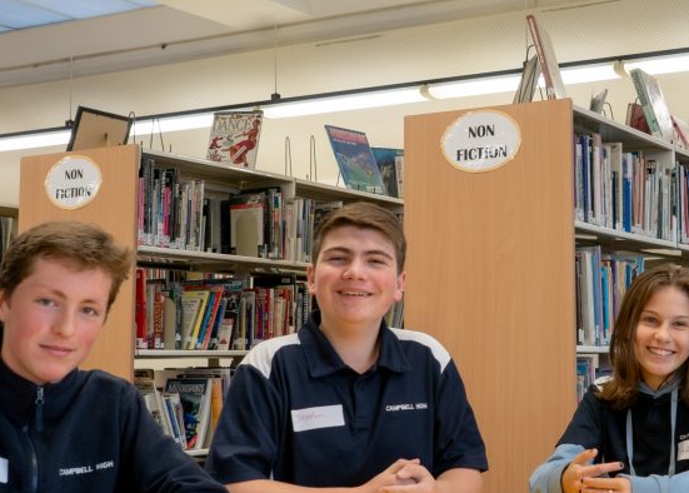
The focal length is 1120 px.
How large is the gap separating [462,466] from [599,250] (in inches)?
68.7

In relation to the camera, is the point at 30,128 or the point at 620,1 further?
the point at 30,128

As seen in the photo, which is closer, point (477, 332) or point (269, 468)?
point (269, 468)

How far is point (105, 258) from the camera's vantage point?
1777mm

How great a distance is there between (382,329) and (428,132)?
1.49m

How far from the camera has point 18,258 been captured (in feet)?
5.74

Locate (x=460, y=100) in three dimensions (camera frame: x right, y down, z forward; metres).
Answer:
(0.93, -1.17, 8.98)

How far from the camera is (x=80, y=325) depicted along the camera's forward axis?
1736 mm

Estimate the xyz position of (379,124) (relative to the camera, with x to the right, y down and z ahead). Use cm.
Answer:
(29, -102, 939)

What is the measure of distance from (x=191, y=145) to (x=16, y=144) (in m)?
1.62

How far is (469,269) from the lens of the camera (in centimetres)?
358

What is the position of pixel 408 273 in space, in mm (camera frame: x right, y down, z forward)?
(211, 89, 3696)

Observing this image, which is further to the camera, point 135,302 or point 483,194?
point 135,302

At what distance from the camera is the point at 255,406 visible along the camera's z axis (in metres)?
2.19

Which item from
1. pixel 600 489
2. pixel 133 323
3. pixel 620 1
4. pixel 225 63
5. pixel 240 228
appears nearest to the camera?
pixel 600 489

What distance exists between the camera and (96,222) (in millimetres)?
4591

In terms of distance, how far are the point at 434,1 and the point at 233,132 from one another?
3158 mm

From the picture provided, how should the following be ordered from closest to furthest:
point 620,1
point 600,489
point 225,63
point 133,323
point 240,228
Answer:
point 600,489 < point 133,323 < point 240,228 < point 620,1 < point 225,63

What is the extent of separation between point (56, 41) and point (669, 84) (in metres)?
5.06

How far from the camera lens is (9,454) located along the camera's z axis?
1.73 meters

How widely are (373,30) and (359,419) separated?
657 cm

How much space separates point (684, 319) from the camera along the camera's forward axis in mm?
2612

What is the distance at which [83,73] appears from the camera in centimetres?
980
